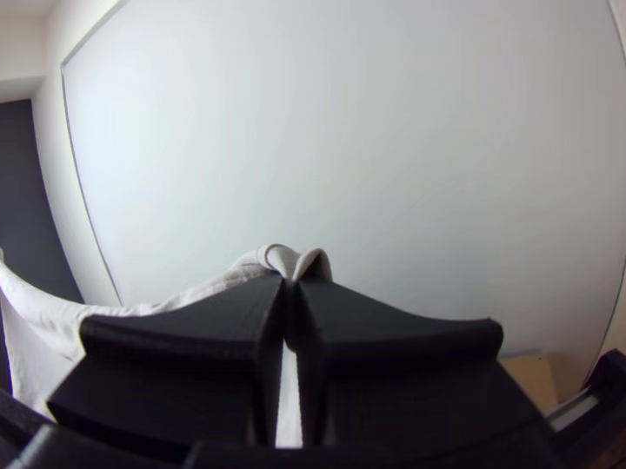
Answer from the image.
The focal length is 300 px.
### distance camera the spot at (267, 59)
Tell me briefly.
54.9 cm, roughly.

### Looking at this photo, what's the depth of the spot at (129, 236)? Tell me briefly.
The spot at (129, 236) sits about 93.3 cm away.

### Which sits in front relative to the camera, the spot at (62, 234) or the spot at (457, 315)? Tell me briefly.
The spot at (457, 315) is nearer.

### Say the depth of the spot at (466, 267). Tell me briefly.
Looks like 59.0 cm.

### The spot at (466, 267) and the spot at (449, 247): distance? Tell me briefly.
Approximately 6.4 cm.

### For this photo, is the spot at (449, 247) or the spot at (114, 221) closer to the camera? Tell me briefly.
the spot at (449, 247)

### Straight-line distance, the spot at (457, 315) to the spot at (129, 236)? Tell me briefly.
Looks like 105.7 cm.

